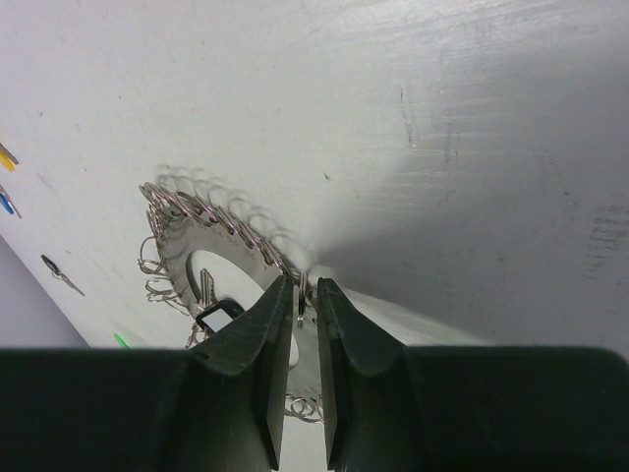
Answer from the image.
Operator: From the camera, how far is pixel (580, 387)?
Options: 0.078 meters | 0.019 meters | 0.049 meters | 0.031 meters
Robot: 0.031 meters
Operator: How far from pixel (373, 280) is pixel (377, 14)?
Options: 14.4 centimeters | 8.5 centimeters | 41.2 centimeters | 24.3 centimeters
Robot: 8.5 centimeters
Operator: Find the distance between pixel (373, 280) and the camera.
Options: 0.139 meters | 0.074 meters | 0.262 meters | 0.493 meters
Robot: 0.139 meters
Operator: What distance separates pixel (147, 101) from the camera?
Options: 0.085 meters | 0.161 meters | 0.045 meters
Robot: 0.161 meters
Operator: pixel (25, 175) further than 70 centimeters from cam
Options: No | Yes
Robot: No
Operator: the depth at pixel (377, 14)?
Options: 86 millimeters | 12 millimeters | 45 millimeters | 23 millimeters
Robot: 86 millimeters
